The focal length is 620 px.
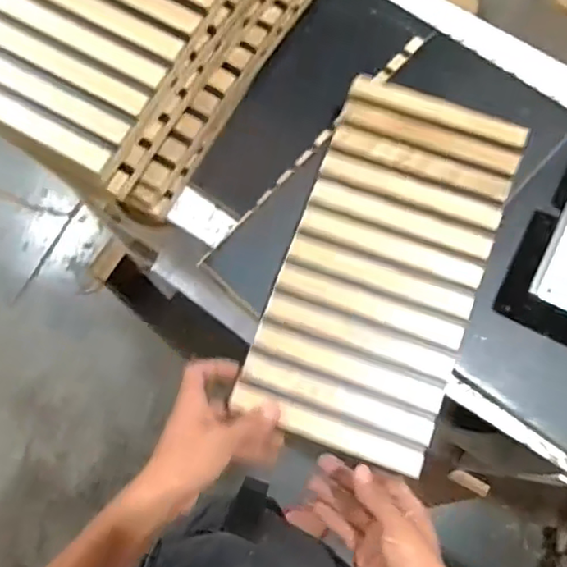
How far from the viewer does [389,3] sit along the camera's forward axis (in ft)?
2.420

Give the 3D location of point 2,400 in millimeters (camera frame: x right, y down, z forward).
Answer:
(-685, 284, 1490)

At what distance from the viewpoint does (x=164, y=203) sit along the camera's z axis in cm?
67.8

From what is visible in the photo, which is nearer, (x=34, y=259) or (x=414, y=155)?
(x=414, y=155)

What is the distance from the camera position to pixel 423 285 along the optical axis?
60.4 cm

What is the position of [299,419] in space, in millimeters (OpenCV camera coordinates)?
(14, 126, 564)

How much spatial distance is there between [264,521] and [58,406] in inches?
41.60

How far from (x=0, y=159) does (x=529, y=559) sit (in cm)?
161.0

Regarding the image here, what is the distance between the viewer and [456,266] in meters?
0.602

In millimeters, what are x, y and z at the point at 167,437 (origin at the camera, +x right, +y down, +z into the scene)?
(-99, 132, 522)

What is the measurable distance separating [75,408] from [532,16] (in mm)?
1597

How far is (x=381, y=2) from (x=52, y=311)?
1.122 metres

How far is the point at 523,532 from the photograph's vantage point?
4.399ft

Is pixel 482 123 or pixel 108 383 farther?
pixel 108 383

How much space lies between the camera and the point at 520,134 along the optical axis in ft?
2.050

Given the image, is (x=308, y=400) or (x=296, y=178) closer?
(x=308, y=400)

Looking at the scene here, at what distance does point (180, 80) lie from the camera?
0.593 metres

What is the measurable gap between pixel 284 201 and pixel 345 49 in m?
0.248

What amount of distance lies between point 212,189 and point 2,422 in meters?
1.035

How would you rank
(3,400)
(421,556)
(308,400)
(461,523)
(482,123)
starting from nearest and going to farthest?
(421,556) < (308,400) < (482,123) < (461,523) < (3,400)

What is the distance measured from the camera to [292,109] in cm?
77.4

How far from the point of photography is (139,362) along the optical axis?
4.940 feet

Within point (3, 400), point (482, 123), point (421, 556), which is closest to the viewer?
point (421, 556)
